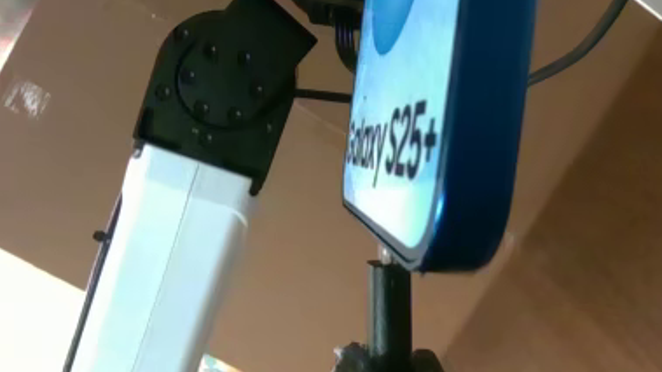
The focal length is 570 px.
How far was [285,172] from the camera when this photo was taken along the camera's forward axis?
862 mm

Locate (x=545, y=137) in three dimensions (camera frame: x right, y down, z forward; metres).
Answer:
(0.343, -0.078, 0.868)

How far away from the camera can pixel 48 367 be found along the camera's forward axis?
93.94 inches

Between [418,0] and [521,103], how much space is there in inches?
0.99

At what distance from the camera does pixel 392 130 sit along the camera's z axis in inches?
2.99

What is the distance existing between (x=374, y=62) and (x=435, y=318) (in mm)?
868

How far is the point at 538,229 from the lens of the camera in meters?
0.85

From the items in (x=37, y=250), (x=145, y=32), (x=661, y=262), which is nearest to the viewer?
(x=661, y=262)

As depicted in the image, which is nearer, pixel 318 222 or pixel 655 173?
pixel 655 173

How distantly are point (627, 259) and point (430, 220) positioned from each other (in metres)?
0.67

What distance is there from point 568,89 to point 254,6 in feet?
2.45

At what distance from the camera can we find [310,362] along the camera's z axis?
3.004 feet

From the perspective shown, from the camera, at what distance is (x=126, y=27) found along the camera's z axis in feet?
2.70

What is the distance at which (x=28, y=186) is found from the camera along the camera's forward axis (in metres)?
0.88

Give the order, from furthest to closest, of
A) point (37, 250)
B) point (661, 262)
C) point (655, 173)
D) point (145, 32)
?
point (37, 250) → point (145, 32) → point (655, 173) → point (661, 262)

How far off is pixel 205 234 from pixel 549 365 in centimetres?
54.7

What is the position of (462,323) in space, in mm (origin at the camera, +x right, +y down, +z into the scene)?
(216, 225, 915)

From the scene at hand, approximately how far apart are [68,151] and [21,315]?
1768mm

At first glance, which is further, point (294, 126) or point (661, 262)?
point (294, 126)

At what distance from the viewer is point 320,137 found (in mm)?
849

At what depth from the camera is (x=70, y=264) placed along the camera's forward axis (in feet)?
2.93

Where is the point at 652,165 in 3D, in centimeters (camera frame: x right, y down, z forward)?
(40.8, -2.6, 67.5)
